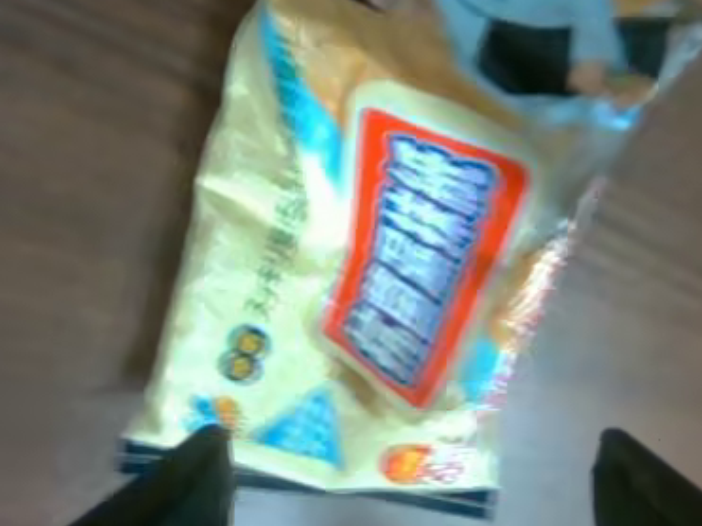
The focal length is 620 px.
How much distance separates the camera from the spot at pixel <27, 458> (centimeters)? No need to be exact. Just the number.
23
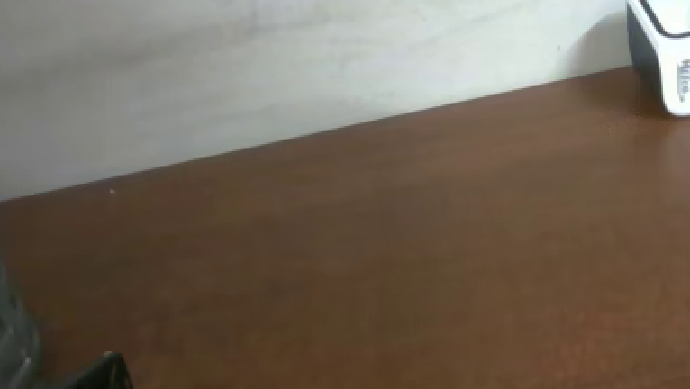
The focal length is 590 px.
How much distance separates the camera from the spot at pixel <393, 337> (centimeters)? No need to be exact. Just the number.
35
